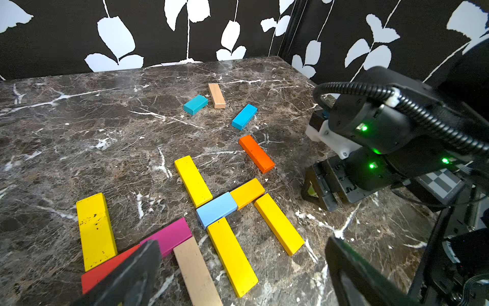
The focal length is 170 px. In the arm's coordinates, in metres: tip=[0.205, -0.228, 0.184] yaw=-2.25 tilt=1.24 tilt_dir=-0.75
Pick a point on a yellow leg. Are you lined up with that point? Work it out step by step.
Yellow leg: pixel (279, 223)
Spot straight below the gripper: (212, 288)
Gap right in the picture: about 0.098 m
Gap up in the picture: about 0.081 m
Picture right, in the arm's axes = (cos(yaw), sin(yaw)) = (cos(-2.25), sin(-2.25)) = (-0.628, -0.778)
Picture up, in the arm's axes = (-sin(yaw), cos(yaw)) = (0.778, -0.628)
Move = gap right * picture right + gap up * picture up = 0.098 * (-0.628, -0.778) + 0.081 * (0.778, -0.628) = (0.001, -0.127) m
Target = tip + move = (0.205, -0.228) + (0.001, -0.127) = (0.206, -0.355) m
Length of the move = sqrt(0.001^2 + (-0.127)^2) = 0.127 m
Lined up (within 0.02 m)? 0.127 >= 0.02, so no
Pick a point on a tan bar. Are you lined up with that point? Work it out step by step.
Tan bar: pixel (197, 272)
Spot straight below the gripper: (212, 288)
Gap right in the picture: about -0.021 m
Gap up in the picture: about 0.015 m
Picture right, in the arm's axes = (cos(yaw), sin(yaw)) = (cos(-2.25), sin(-2.25)) = (-0.628, -0.778)
Picture up, in the arm's axes = (-sin(yaw), cos(yaw)) = (0.778, -0.628)
Move = gap right * picture right + gap up * picture up = -0.021 * (-0.628, -0.778) + 0.015 * (0.778, -0.628) = (0.025, 0.007) m
Target = tip + move = (0.205, -0.228) + (0.025, 0.007) = (0.230, -0.221) m
Length of the move = sqrt(0.025^2 + 0.007^2) = 0.026 m
Lined up (within 0.02 m)? 0.026 >= 0.02, so no
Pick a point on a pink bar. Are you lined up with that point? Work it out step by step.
Pink bar: pixel (169, 236)
Spot straight below the gripper: (212, 288)
Gap right in the picture: about -0.063 m
Gap up in the picture: about 0.052 m
Picture right, in the arm's axes = (cos(yaw), sin(yaw)) = (cos(-2.25), sin(-2.25)) = (-0.628, -0.778)
Picture up, in the arm's axes = (-sin(yaw), cos(yaw)) = (0.778, -0.628)
Move = gap right * picture right + gap up * picture up = -0.063 * (-0.628, -0.778) + 0.052 * (0.778, -0.628) = (0.080, 0.016) m
Target = tip + move = (0.205, -0.228) + (0.080, 0.016) = (0.285, -0.212) m
Length of the move = sqrt(0.080^2 + 0.016^2) = 0.082 m
Lined up (within 0.02 m)? 0.082 >= 0.02, so no
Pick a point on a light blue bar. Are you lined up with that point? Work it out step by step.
Light blue bar: pixel (217, 209)
Spot straight below the gripper: (212, 288)
Gap right in the picture: about -0.004 m
Gap up in the picture: about 0.093 m
Picture right, in the arm's axes = (cos(yaw), sin(yaw)) = (cos(-2.25), sin(-2.25)) = (-0.628, -0.778)
Picture up, in the arm's axes = (-sin(yaw), cos(yaw)) = (0.778, -0.628)
Move = gap right * picture right + gap up * picture up = -0.004 * (-0.628, -0.778) + 0.093 * (0.778, -0.628) = (0.075, -0.055) m
Target = tip + move = (0.205, -0.228) + (0.075, -0.055) = (0.280, -0.283) m
Length of the move = sqrt(0.075^2 + (-0.055)^2) = 0.093 m
Lined up (within 0.02 m)? 0.093 >= 0.02, so no
